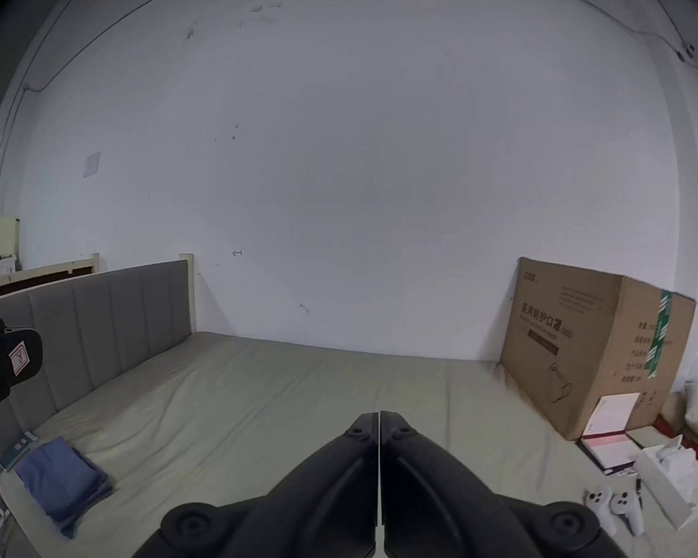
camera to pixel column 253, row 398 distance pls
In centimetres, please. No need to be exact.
I'd estimate 72cm.

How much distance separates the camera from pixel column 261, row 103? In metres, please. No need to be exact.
1.07m, roughly.

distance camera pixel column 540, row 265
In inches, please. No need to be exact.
It's about 34in away.

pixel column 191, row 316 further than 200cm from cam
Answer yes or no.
No

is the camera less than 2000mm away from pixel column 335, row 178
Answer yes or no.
Yes

